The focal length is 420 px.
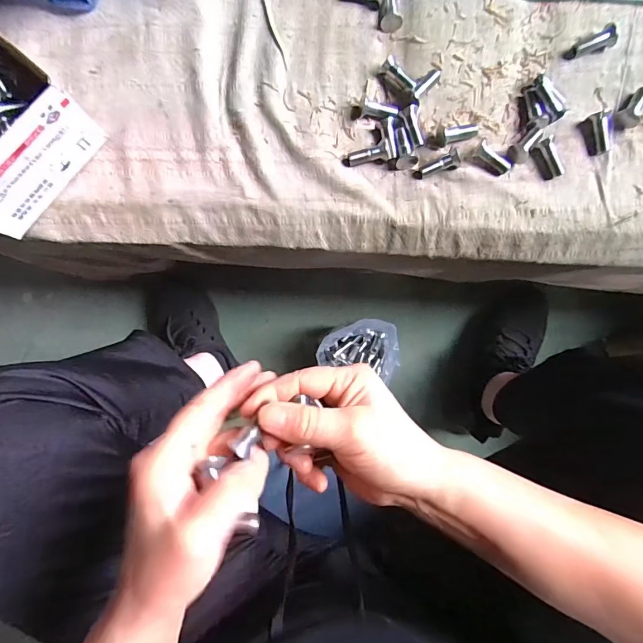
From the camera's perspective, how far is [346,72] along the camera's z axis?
1.280 ft

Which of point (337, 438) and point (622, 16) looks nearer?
point (337, 438)

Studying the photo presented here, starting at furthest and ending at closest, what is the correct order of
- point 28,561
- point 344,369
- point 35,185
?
point 35,185, point 28,561, point 344,369

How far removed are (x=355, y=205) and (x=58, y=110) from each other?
24.9 centimetres

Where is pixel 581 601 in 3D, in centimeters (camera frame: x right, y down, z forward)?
(14.6, 15.8, 23.4)

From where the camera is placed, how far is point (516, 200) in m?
0.38

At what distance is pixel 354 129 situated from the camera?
38.6cm

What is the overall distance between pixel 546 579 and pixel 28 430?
342mm

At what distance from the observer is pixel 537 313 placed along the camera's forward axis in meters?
0.63

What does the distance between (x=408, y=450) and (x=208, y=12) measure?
0.43 metres

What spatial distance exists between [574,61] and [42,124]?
18.33 inches

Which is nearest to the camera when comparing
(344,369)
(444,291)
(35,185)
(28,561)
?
(344,369)

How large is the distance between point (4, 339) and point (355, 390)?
717 millimetres

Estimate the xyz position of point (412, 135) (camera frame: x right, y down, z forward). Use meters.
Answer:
(0.083, -0.169, 0.378)

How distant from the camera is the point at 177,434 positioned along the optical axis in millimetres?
221

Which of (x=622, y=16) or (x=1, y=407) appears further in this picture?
(x=622, y=16)

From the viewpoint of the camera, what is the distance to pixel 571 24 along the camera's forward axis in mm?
386

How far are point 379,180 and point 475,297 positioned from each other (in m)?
0.32

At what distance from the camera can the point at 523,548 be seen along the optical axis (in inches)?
9.23

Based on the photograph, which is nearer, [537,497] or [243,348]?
[537,497]

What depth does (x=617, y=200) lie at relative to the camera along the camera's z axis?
37.6 cm

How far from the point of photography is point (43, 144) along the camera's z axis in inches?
13.25

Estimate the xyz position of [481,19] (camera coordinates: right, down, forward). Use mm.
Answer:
(149, -281, 386)
